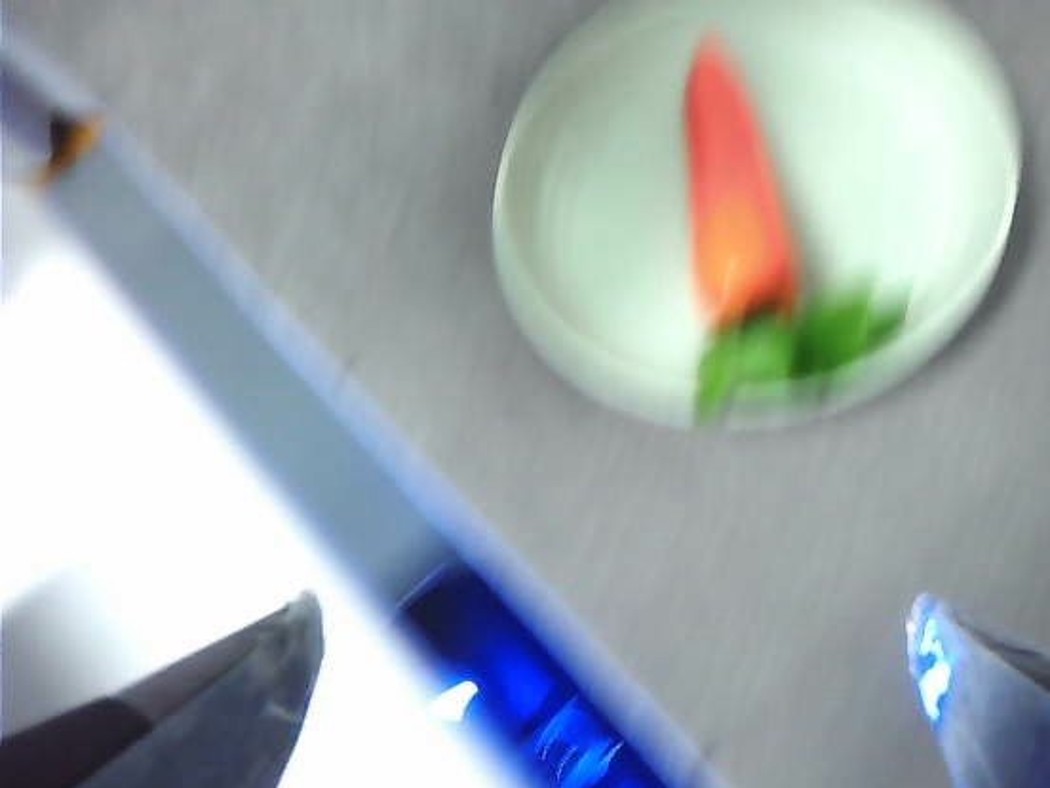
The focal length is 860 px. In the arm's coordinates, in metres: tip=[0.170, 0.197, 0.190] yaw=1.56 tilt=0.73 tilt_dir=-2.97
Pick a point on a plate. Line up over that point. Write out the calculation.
Plate: pixel (915, 134)
Spot straight below the gripper: (700, 700)
Offset right in the image ≈ 0.089 m
Offset up in the image ≈ 0.214 m
Image right, in the arm's axes = (cos(yaw), sin(yaw)) = (cos(1.56), sin(1.56)) = (0.011, 1.000)
Image up, in the arm's axes = (-sin(yaw), cos(yaw)) = (-1.000, 0.011)
Move = offset right × image right + offset up × image up = 0.089 × (0.011, 1.000) + 0.214 × (-1.000, 0.011) = (-0.213, 0.091) m
New position = tip + move = (0.170, 0.197) + (-0.213, 0.091) = (-0.043, 0.288) m
Distance to move = √((-0.213)² + 0.091²) = 0.232 m
Lined up before the move (within 0.02 m)? 0.232 ≥ 0.02, so no
